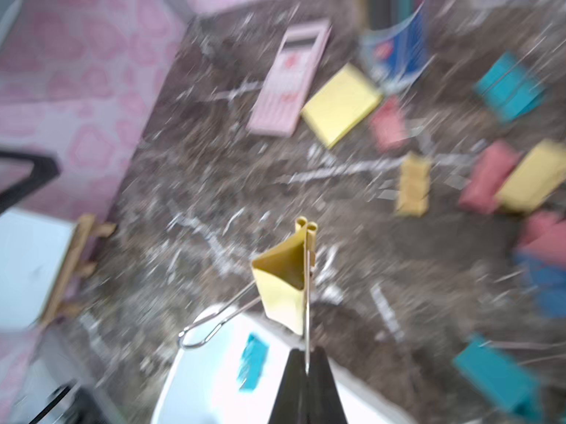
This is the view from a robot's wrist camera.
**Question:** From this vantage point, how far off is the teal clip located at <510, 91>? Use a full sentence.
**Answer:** The distance between the lens and the teal clip located at <510, 91> is 8.7 in.

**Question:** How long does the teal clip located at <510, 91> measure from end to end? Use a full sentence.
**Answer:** Measured along its longest side, the teal clip located at <510, 91> is about 2.0 in.

